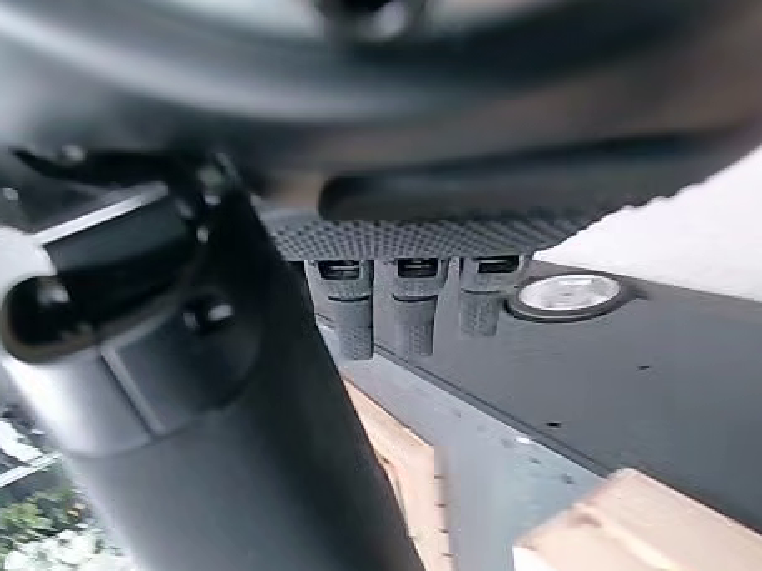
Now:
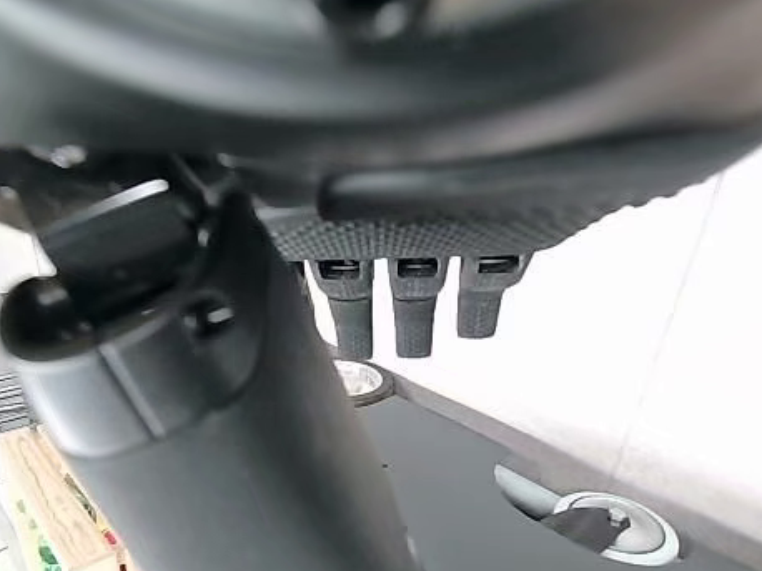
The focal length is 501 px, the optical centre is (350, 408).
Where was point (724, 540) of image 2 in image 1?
out of view
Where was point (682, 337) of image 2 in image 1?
out of view
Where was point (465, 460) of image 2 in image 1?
[739, 352]
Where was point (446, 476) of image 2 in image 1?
[719, 372]
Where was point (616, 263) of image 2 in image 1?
out of view
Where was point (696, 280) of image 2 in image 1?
out of view
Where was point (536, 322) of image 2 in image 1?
out of view
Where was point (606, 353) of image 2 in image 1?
out of view
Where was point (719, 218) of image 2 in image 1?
out of view
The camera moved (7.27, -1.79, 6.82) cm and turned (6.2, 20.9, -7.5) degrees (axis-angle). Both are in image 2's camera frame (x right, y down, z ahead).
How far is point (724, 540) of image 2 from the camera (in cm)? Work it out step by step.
Same point in image 1: out of view, so can't triangulate
Depth ~ 54.5 cm
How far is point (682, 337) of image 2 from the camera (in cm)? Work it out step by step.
Same point in image 1: out of view, so can't triangulate
Depth ~ 52.4 cm
